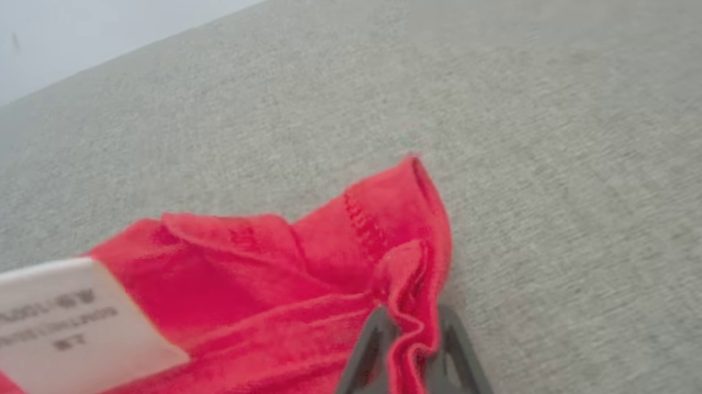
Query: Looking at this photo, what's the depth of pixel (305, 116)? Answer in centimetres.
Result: About 19.6 cm.
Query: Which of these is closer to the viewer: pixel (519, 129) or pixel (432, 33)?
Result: Pixel (519, 129).
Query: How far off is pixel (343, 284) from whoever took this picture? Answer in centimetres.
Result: About 12.5 cm.
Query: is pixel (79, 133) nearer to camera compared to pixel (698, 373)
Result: Nope.
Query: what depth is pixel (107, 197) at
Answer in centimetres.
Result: About 19.3 cm.
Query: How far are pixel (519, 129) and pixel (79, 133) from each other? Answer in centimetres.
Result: About 18.6 cm.
